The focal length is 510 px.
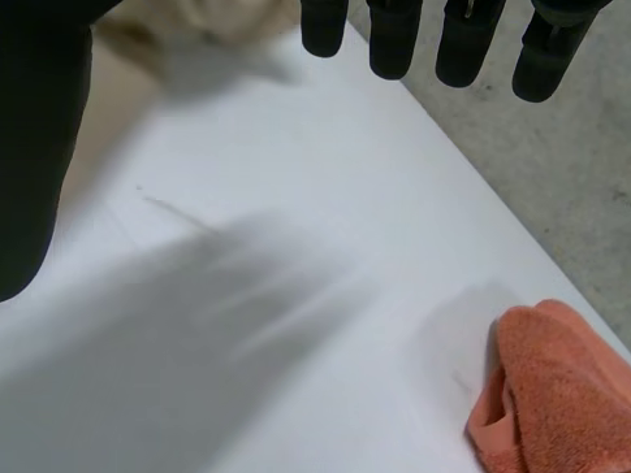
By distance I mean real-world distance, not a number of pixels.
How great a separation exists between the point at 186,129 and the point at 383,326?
174 mm

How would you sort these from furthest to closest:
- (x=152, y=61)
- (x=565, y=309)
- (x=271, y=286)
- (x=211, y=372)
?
(x=565, y=309), (x=152, y=61), (x=271, y=286), (x=211, y=372)

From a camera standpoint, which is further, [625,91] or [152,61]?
[625,91]

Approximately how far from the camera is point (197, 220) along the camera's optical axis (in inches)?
10.85

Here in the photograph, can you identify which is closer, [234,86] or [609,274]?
[234,86]

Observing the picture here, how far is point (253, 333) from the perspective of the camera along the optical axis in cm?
25.1

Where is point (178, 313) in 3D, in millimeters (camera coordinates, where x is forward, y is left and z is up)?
(230, 62, -35)

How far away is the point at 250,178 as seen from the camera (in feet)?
1.08

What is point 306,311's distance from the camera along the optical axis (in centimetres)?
28.7

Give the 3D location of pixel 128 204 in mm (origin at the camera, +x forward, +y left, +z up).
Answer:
(250, 92, 16)

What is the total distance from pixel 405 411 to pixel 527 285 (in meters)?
0.31

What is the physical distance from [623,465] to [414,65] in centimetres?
57.0

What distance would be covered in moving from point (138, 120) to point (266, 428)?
0.613 ft

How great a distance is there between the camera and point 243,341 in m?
0.24

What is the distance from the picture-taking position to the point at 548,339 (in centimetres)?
35.3

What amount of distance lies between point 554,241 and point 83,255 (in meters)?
0.60

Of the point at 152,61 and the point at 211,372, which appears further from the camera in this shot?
the point at 152,61

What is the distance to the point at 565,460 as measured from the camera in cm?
25.6

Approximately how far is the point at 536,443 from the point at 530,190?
0.46 meters

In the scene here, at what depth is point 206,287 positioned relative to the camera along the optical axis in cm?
25.0

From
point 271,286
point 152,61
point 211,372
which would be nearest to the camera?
point 211,372

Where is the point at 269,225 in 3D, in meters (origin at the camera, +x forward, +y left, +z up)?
(0.313, 0.028, 0.007)

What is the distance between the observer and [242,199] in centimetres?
31.2
